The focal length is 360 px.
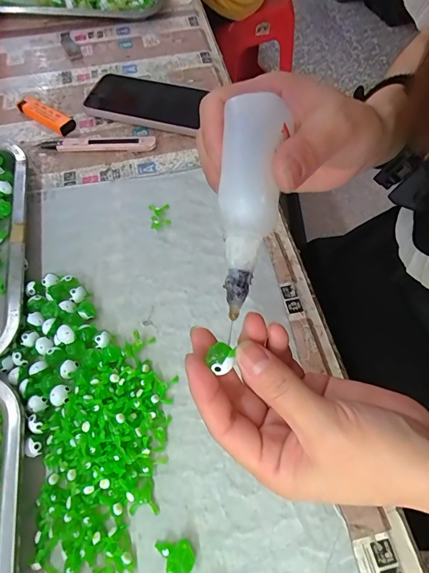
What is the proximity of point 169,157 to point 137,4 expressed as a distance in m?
0.324

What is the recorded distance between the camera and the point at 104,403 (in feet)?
0.864

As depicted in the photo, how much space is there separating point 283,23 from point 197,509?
144.3cm

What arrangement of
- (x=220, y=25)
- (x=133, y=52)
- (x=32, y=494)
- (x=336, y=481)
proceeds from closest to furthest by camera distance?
(x=336, y=481), (x=32, y=494), (x=133, y=52), (x=220, y=25)

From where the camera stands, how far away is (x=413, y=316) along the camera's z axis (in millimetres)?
323

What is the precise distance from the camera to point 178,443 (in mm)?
261

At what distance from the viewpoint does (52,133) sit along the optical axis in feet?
1.426

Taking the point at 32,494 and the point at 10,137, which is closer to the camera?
the point at 32,494

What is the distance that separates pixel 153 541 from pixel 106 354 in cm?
13.1

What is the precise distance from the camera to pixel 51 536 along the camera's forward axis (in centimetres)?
23.0

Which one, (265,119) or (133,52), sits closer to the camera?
(265,119)

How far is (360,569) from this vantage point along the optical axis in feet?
0.730

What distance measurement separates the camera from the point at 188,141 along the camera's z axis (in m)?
0.425

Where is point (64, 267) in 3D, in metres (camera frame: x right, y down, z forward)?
(-0.143, -0.018, 0.342)

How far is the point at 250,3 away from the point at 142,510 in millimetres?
1333

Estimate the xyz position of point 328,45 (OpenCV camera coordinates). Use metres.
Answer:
(0.666, -1.409, 2.107)

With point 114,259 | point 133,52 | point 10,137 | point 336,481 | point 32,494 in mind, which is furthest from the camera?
point 133,52

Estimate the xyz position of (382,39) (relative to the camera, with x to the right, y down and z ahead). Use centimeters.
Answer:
(98.0, -144.0, 210.5)

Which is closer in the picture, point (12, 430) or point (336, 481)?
point (336, 481)

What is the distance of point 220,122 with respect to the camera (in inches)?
6.74

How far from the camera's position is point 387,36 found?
213.5 cm

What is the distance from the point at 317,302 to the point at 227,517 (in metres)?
0.184

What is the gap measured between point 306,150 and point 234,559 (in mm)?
243
